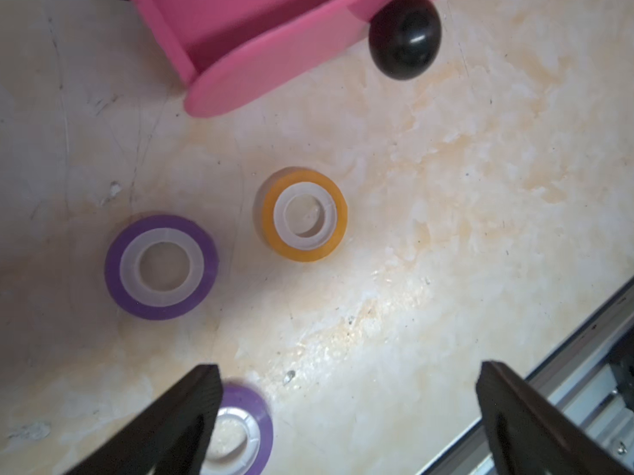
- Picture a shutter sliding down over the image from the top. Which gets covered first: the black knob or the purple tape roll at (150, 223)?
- the black knob
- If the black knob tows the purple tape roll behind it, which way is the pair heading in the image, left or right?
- right
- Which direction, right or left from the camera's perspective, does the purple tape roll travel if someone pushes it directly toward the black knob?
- right
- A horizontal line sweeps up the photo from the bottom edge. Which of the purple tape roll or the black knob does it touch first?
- the purple tape roll
